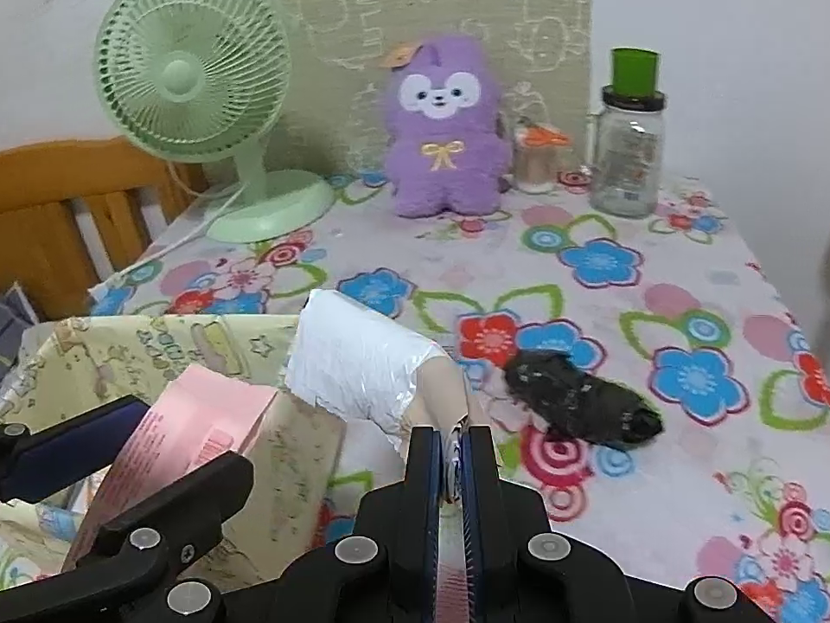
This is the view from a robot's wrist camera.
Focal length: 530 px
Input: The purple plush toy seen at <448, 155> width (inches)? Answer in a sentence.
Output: The span of the purple plush toy seen at <448, 155> from edge to edge is 4.9 in.
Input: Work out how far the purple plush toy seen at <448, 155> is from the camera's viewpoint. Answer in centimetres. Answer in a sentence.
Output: The distance between the lens and the purple plush toy seen at <448, 155> is 56.6 cm.
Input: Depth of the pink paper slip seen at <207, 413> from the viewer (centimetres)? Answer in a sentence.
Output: Relative to the camera, the pink paper slip seen at <207, 413> sits at a depth of 15.5 cm.
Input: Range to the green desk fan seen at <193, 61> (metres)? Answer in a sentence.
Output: The green desk fan seen at <193, 61> is at a depth of 0.420 m.
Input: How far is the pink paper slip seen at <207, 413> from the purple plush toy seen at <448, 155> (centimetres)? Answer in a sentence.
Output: Taking depth into account, the pink paper slip seen at <207, 413> and the purple plush toy seen at <448, 155> are 46.4 cm apart.
